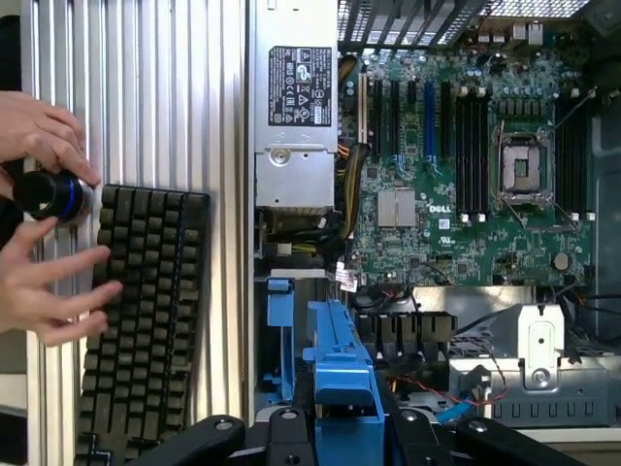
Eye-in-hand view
please estimate depth for the black keyboard near (x=147, y=311)
A) 75.7 centimetres
B) 25.1 centimetres
C) 131.4 centimetres
D) 43.6 centimetres
Answer: D
Is the spot at (x=89, y=374) farther from the camera than the spot at (x=343, y=183), or is it the other way around?
A) the spot at (x=343, y=183)
B) the spot at (x=89, y=374)
Answer: B
Can you estimate how far the black keyboard near (x=147, y=311) is from the small dark cylinder near (x=52, y=194)?
A) 16.3 centimetres
B) 7.6 centimetres
Answer: A
Estimate how far from the lens the spot at (x=27, y=204) is.
A) 41.2 centimetres
B) 19.5 centimetres
Answer: A
